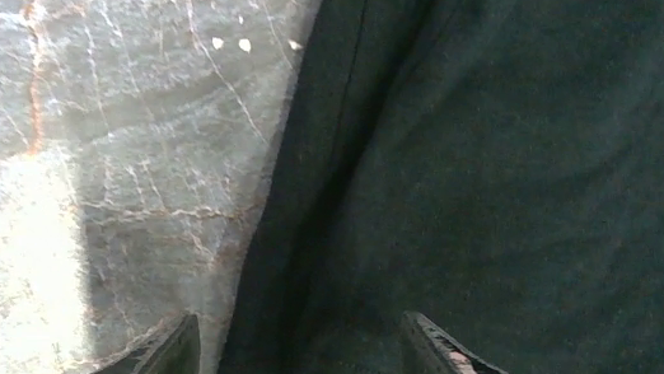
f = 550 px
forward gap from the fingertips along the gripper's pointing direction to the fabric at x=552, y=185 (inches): 1.8
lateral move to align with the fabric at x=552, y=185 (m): 0.080 to the right
